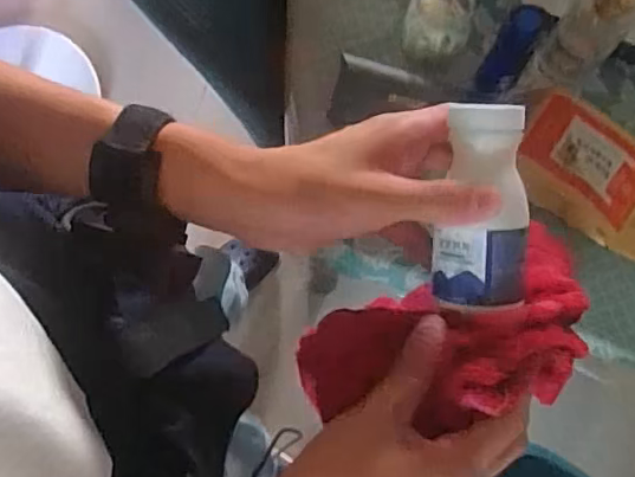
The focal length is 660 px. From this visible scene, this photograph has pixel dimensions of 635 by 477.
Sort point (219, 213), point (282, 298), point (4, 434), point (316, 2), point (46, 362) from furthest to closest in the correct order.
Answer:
point (282, 298)
point (316, 2)
point (219, 213)
point (46, 362)
point (4, 434)

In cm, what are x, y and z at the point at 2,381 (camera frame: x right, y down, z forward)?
(-12.6, 5.7, 26.9)

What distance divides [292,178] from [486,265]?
108mm

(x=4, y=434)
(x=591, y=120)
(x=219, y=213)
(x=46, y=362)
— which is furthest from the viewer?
(x=591, y=120)

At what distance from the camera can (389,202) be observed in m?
0.32

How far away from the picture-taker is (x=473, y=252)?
33.4 cm

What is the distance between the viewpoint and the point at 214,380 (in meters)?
0.46

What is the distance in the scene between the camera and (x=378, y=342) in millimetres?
350

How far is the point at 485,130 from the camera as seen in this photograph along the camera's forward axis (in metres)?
0.33

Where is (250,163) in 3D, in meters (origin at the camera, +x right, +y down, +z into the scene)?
(-0.033, -0.037, 0.327)

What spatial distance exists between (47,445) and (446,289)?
202mm

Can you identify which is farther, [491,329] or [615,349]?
[615,349]

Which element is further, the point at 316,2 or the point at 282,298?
the point at 282,298

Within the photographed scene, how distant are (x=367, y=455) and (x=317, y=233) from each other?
0.11m

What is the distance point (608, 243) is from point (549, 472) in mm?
435

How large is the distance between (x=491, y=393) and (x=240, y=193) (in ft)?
0.51

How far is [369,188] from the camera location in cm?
31.9

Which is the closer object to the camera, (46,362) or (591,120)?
(46,362)

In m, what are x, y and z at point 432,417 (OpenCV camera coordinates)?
(0.058, 0.090, 0.332)

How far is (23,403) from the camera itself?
0.904 feet

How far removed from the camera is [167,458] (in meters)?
0.40

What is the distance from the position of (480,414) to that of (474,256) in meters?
0.08

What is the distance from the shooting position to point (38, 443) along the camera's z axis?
28.3 cm
